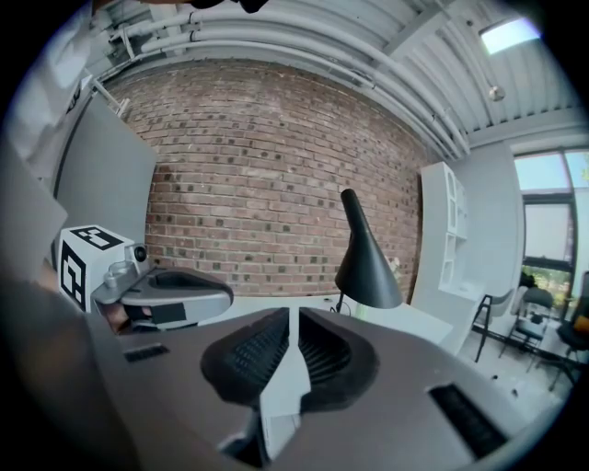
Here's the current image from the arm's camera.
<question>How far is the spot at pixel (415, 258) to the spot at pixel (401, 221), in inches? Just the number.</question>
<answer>18.9</answer>
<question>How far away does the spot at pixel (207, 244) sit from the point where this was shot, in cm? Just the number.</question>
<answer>65.8</answer>
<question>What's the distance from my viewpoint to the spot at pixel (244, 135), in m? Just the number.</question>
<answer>0.677</answer>
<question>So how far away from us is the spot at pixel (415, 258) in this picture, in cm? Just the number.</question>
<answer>117.1</answer>
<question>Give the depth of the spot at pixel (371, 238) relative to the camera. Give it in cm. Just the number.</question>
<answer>28.0</answer>
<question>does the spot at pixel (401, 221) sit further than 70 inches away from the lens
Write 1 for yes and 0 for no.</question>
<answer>0</answer>
